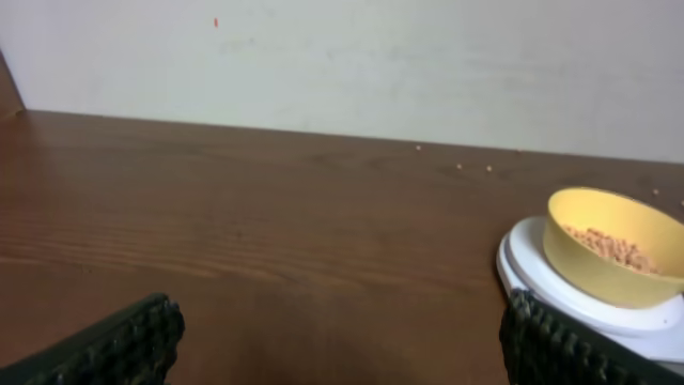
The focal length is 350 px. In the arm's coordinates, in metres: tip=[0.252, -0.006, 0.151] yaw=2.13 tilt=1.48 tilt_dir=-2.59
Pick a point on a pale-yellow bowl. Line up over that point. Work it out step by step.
Pale-yellow bowl: at (583, 208)
Spot straight below the gripper: below the image
Gap right in the image ≈ 0.244 m
Gap up in the image ≈ 0.219 m
Image right, in the arm's axes = (cos(yaw), sin(yaw)) = (cos(2.13), sin(2.13)) = (-0.531, 0.848)
Image up, in the arm's axes = (-sin(yaw), cos(yaw)) = (-0.848, -0.531)
Move = gap right × image right + gap up × image up = 0.244 × (-0.531, 0.848) + 0.219 × (-0.848, -0.531) = (-0.315, 0.091) m
Target = tip + move = (0.252, -0.006) + (-0.315, 0.091) = (-0.063, 0.085) m
Length of the move = √((-0.315)² + 0.091²) = 0.328 m
Lined up already (within 0.02 m)? 0.328 ≥ 0.02, so no
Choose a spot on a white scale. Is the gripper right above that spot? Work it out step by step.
White scale: at (647, 329)
Spot straight below the gripper: below the image
Gap right in the image ≈ 0.242 m
Gap up in the image ≈ 0.106 m
Image right, in the arm's axes = (cos(yaw), sin(yaw)) = (cos(2.13), sin(2.13)) = (-0.531, 0.848)
Image up, in the arm's axes = (-sin(yaw), cos(yaw)) = (-0.848, -0.531)
Move = gap right × image right + gap up × image up = 0.242 × (-0.531, 0.848) + 0.106 × (-0.848, -0.531) = (-0.218, 0.149) m
Target = tip + move = (0.252, -0.006) + (-0.218, 0.149) = (0.034, 0.143) m
Length of the move = √((-0.218)² + 0.149²) = 0.264 m
Lined up (within 0.02 m)? 0.264 ≥ 0.02, so no
